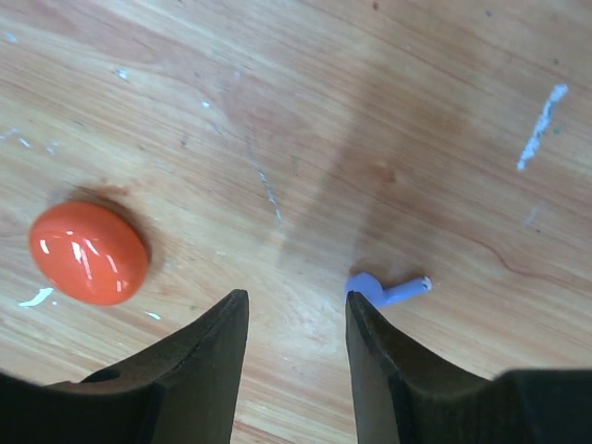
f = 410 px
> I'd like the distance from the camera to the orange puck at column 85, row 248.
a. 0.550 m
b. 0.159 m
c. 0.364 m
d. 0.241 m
b.
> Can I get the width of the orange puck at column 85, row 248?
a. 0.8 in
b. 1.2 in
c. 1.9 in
c.
